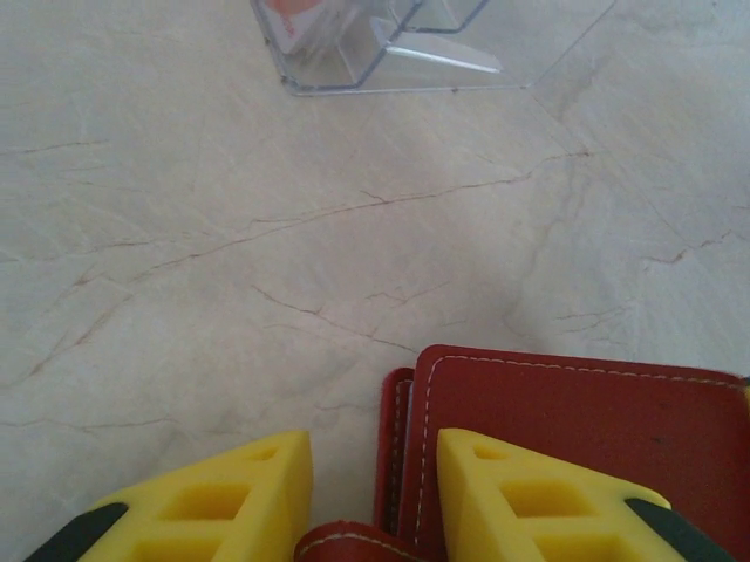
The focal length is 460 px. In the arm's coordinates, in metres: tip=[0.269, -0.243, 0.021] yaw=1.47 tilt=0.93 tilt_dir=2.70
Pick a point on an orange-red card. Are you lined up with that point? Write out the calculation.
Orange-red card: pixel (309, 18)
Where the gripper would land if it went straight down: (351, 458)
Gap right in the image ≈ -0.020 m
Gap up in the image ≈ 0.109 m
Image right, in the arm's axes = (cos(yaw), sin(yaw)) = (cos(1.47), sin(1.47)) = (0.101, 0.995)
Image up, in the arm's axes = (-sin(yaw), cos(yaw)) = (-0.995, 0.101)
Move = gap right × image right + gap up × image up = -0.020 × (0.101, 0.995) + 0.109 × (-0.995, 0.101) = (-0.110, -0.009) m
New position = tip + move = (0.269, -0.243) + (-0.110, -0.009) = (0.159, -0.252) m
Length of the move = √((-0.110)² + (-0.009)²) = 0.110 m
Lined up (within 0.02 m)? 0.110 ≥ 0.02, so no
